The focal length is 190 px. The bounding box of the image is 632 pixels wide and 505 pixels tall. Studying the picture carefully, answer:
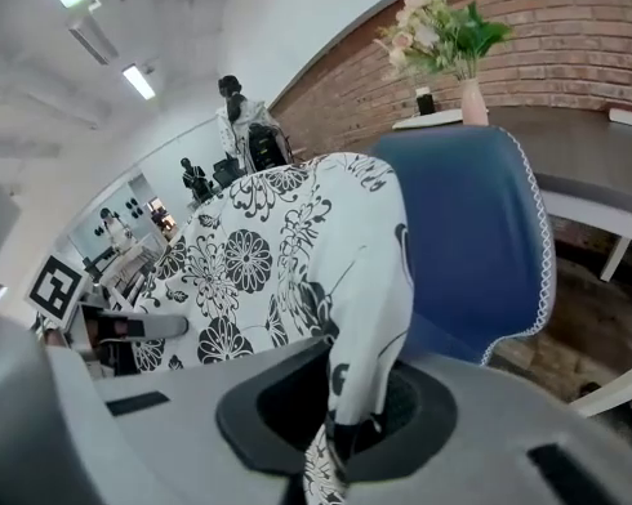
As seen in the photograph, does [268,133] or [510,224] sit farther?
[268,133]

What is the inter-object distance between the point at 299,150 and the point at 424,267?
2.73 meters

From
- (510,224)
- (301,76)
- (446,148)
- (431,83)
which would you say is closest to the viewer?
(510,224)

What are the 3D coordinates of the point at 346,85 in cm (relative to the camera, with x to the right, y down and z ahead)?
(20.2, -128.9, 119.5)

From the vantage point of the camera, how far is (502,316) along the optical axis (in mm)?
209

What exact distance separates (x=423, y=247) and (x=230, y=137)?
5.375ft

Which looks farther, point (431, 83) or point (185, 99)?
point (185, 99)

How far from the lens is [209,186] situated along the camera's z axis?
3722 mm

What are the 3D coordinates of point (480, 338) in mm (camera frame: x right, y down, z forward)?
(297, 165, 271)

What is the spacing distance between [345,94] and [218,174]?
323.1cm

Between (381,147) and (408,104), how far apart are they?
1.01 meters

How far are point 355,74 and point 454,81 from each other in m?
0.75

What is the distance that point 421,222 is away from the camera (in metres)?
0.29

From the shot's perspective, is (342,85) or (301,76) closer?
(342,85)

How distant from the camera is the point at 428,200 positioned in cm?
26.2

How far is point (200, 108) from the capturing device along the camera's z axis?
3323 millimetres

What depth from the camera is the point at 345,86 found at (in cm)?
121.6

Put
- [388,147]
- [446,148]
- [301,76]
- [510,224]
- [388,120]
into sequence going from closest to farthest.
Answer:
[510,224] < [446,148] < [388,147] < [388,120] < [301,76]

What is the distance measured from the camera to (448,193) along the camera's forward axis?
231 millimetres

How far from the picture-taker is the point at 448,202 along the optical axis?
0.23 meters

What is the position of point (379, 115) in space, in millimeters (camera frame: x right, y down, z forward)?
(433, -976, 1145)

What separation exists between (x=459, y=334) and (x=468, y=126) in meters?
0.38

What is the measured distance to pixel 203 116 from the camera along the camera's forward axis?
11.151 feet
